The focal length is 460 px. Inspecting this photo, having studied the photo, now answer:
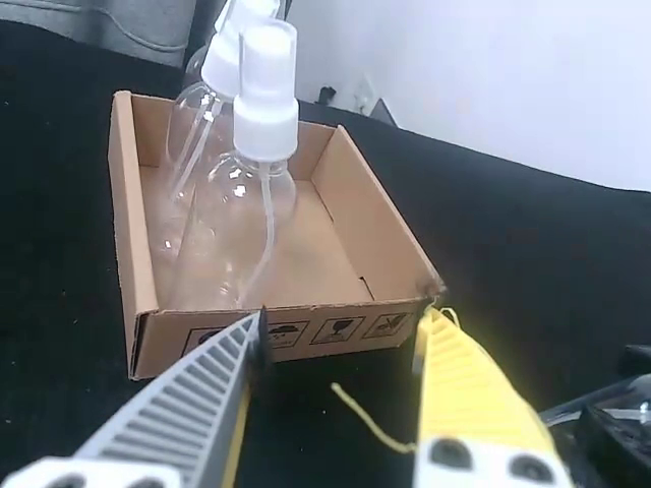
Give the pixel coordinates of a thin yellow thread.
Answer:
(366, 417)

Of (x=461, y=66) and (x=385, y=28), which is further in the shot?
(x=385, y=28)

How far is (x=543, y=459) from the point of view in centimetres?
7.7

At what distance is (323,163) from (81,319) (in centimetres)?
20.4

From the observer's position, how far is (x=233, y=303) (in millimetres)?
249

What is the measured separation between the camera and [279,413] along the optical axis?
8.76 inches

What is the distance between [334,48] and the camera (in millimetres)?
1766

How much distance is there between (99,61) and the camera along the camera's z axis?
370 millimetres

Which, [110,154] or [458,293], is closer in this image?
[110,154]

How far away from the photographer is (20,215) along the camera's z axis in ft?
0.798

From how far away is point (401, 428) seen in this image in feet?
0.797

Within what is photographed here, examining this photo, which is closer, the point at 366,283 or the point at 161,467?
the point at 161,467

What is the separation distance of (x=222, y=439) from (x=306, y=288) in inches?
7.81

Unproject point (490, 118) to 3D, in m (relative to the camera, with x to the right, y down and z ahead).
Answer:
(0.406, -0.279, 1.063)

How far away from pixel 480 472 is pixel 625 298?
1.466 feet

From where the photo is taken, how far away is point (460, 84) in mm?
1166

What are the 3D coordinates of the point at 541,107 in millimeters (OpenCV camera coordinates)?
(459, -267, 933)

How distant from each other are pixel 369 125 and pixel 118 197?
0.303m
